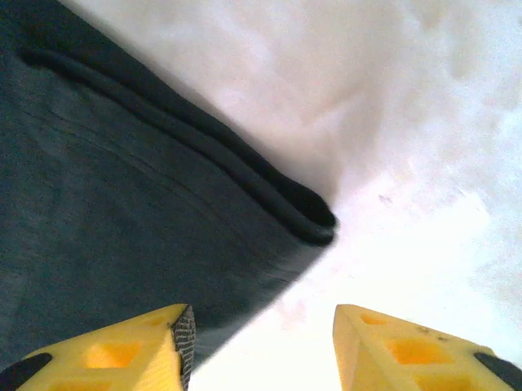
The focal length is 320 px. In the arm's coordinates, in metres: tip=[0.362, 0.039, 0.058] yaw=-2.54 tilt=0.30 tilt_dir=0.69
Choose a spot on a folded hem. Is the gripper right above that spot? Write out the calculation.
Folded hem: pixel (302, 212)
Spot straight below the gripper: (294, 238)
Offset right in the image ≈ 0.003 m
Offset up in the image ≈ 0.011 m
Image right, in the arm's axes = (cos(yaw), sin(yaw)) = (cos(-2.54), sin(-2.54)) = (-0.824, -0.566)
Image up, in the arm's axes = (-sin(yaw), cos(yaw)) = (0.566, -0.824)
Move = offset right * image right + offset up * image up = 0.003 * (-0.824, -0.566) + 0.011 * (0.566, -0.824) = (0.004, -0.011) m
New position = tip + move = (0.362, 0.039) + (0.004, -0.011) = (0.366, 0.028) m
Distance to move = sqrt(0.004^2 + (-0.011)^2) = 0.012 m
Lined up (within 0.02 m)? 0.012 < 0.02, so yes
